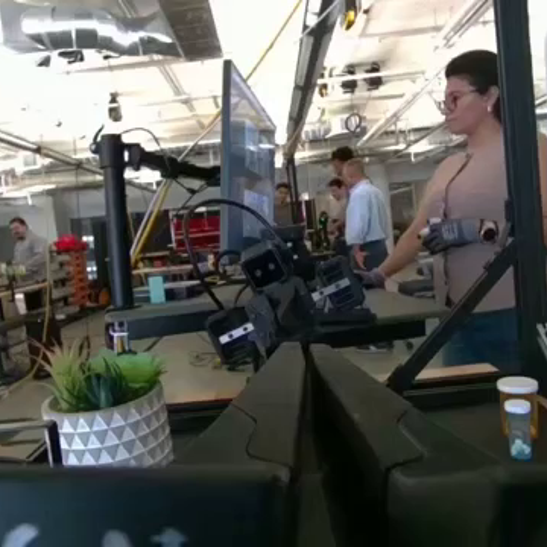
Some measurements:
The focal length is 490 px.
The side of the gripper that the white cap at 518,407 is on is the right.
In the camera picture, the vertical way to aim at the white cap at 518,407 is down.
